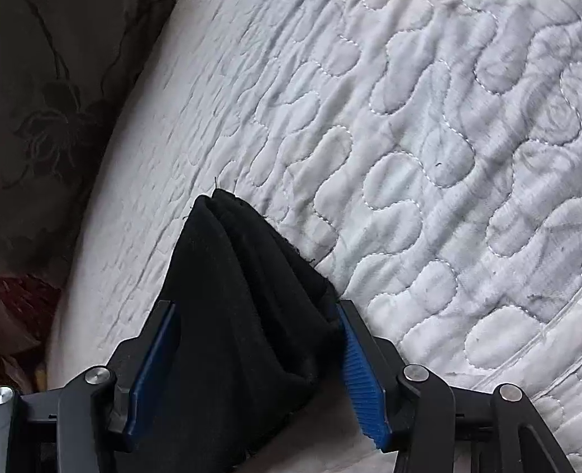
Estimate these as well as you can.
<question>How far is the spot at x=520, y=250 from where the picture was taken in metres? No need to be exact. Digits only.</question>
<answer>0.08</answer>
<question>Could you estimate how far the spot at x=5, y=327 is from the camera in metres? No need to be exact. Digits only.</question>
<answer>0.69</answer>
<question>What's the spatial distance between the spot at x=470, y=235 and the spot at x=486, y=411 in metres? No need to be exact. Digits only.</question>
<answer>0.05</answer>
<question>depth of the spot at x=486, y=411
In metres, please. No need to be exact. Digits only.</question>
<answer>0.07</answer>
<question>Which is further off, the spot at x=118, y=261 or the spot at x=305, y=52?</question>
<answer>spot at x=118, y=261</answer>
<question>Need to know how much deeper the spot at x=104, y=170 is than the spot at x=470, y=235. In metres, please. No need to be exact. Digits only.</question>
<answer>0.30</answer>
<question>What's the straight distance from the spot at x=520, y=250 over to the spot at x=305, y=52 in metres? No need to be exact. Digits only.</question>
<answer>0.12</answer>
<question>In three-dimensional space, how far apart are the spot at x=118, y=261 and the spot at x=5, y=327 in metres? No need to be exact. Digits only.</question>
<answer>0.77</answer>
